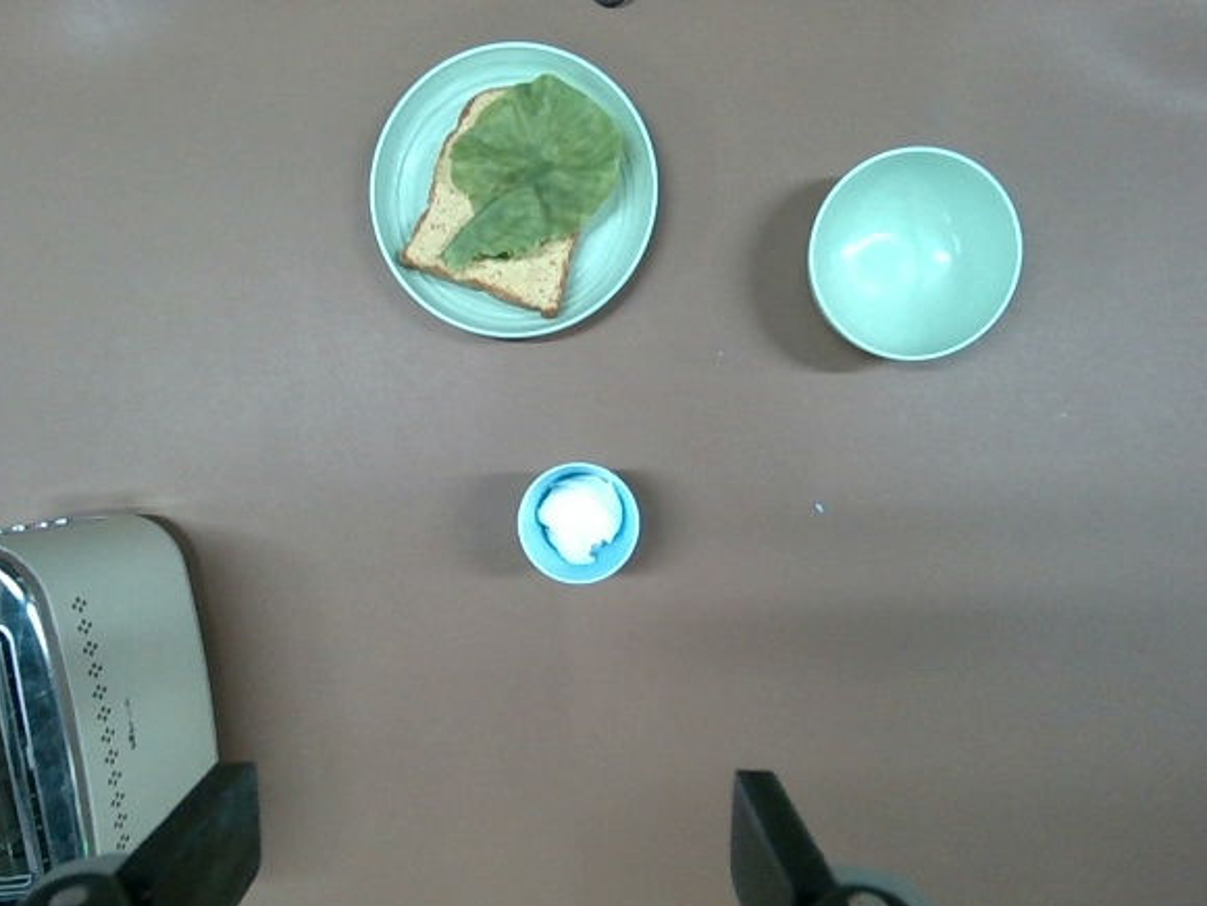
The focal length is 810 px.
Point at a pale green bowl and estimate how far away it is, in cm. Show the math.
Pixel: (914, 253)
Opposite edges: (915, 146), (915, 361)
Apparent span = 361 - 146 = 215 px
Physical span ≈ 13.8 cm
Distance = focal length * physical span / apparent span = 810 * 13.8 / 215 = 52.0 cm
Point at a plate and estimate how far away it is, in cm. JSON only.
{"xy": [413, 126], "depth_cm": 56.9}
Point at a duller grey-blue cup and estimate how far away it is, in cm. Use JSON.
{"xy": [579, 521], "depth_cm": 56.4}
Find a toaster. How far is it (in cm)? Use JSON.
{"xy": [125, 667], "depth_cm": 50.6}
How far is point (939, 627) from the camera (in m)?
0.591
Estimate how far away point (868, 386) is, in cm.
57.9
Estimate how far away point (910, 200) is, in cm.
54.7
